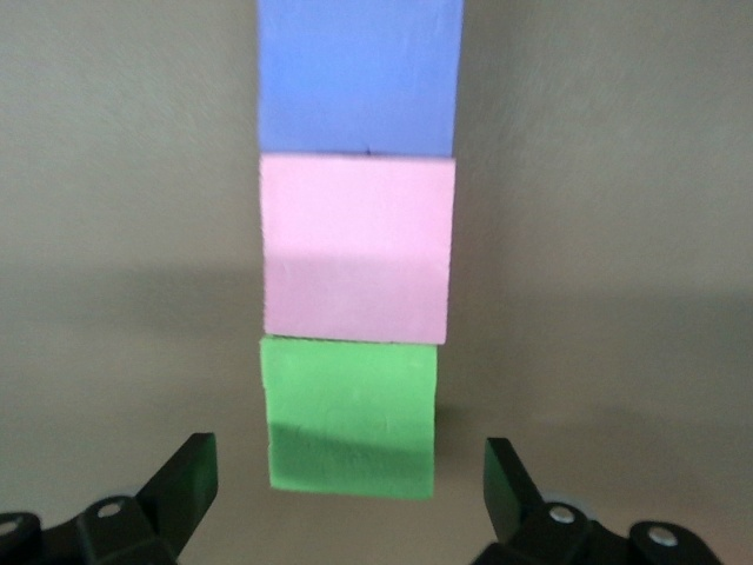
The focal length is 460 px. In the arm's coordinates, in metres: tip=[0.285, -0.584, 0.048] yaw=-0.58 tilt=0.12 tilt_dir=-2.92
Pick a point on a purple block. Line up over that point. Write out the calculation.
Purple block: pixel (357, 250)
Going straight down, the gripper lands at: (351, 460)
Error right in the image ~ 0.005 m
Error up in the image ~ 0.076 m
Image right, in the arm's axes = (cos(yaw), sin(yaw)) = (cos(-0.58), sin(-0.58)) = (0.836, -0.548)
Image up, in the arm's axes = (-sin(yaw), cos(yaw)) = (0.548, 0.836)
Move = error right * image right + error up * image up = 0.005 * (0.836, -0.548) + 0.076 * (0.548, 0.836) = (0.046, 0.061) m
Target = tip + move = (0.285, -0.584) + (0.046, 0.061) = (0.331, -0.523) m
Distance to move = sqrt(0.046**2 + 0.061**2) = 0.076 m
Lined up already (within 0.02 m)? 0.076 >= 0.02, so no
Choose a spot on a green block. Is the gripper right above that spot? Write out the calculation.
Green block: pixel (350, 405)
Going straight down, the gripper lands at: (351, 460)
Error right in the image ~ 0.001 m
Error up in the image ~ 0.024 m
Image right, in the arm's axes = (cos(yaw), sin(yaw)) = (cos(-0.58), sin(-0.58)) = (0.836, -0.548)
Image up, in the arm's axes = (-sin(yaw), cos(yaw)) = (0.548, 0.836)
Move = error right * image right + error up * image up = 0.001 * (0.836, -0.548) + 0.024 * (0.548, 0.836) = (0.014, 0.020) m
Target = tip + move = (0.285, -0.584) + (0.014, 0.020) = (0.299, -0.564) m
Distance to move = sqrt(0.014**2 + 0.020**2) = 0.024 m
Lined up (within 0.02 m)? 0.024 >= 0.02, so no
